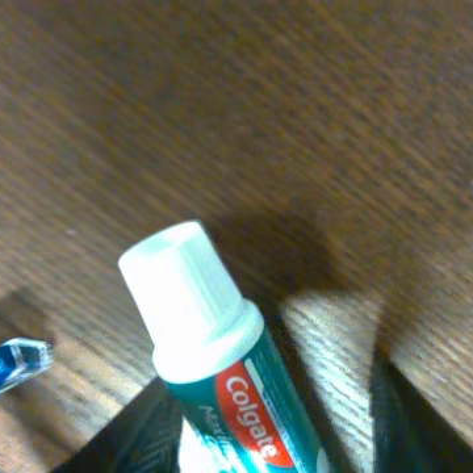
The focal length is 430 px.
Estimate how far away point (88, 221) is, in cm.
8.9
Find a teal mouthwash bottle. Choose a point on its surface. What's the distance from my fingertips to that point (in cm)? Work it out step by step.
Where the fingertips would meet: at (259, 391), depth ≈ 9.5 cm
Teal mouthwash bottle: at (218, 365), depth ≈ 7.5 cm
Forward = object depth − fingertip depth = 7.5 − 9.5 = -2.0 cm
Right of the fingertips ≈ -0.7 cm
Down from the fingertips ≈ -1.2 cm
Total distance = √(forward² + right² + down²) = √((-2.0)² + (-0.7)² + (-1.2)²) = 2.4 cm
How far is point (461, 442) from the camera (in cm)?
6.3
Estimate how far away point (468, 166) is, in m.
0.086
